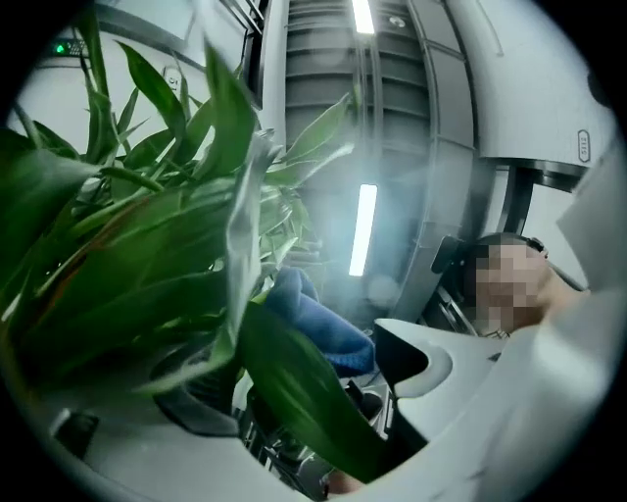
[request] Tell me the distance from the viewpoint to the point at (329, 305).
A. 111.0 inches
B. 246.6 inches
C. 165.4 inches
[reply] A
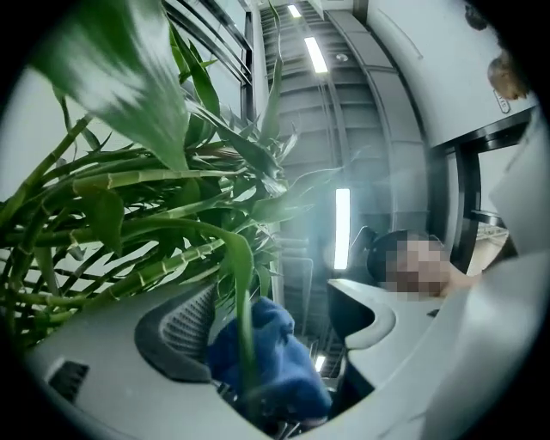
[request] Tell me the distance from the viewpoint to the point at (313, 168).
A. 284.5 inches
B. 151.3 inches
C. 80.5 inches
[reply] C
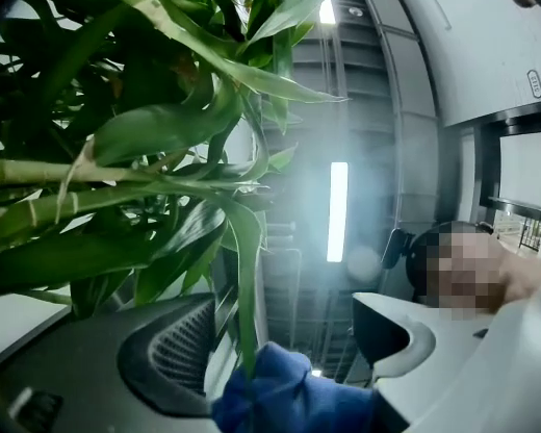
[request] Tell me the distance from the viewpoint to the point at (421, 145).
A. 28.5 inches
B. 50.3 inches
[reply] B
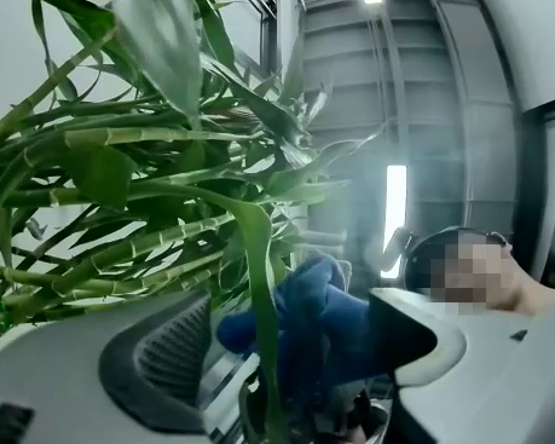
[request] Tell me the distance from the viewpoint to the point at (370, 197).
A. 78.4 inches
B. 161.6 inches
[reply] A
